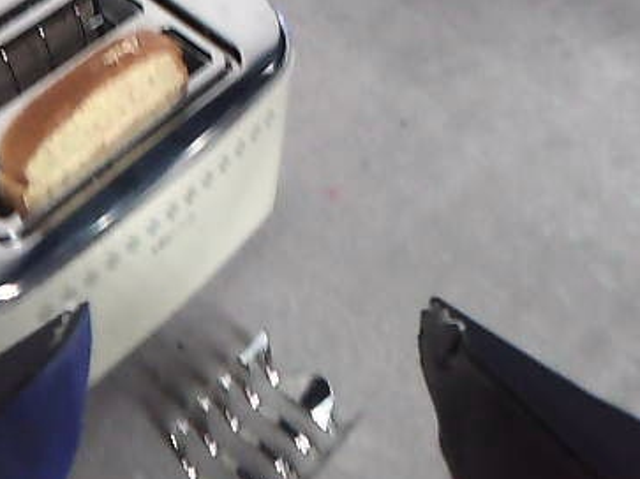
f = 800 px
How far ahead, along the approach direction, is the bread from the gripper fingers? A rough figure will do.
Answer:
~23cm
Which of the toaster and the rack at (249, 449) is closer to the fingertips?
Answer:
the toaster
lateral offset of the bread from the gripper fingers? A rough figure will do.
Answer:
left: 8cm
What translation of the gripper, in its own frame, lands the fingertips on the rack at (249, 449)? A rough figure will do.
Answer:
left: 1cm / down: 26cm / forward: 29cm
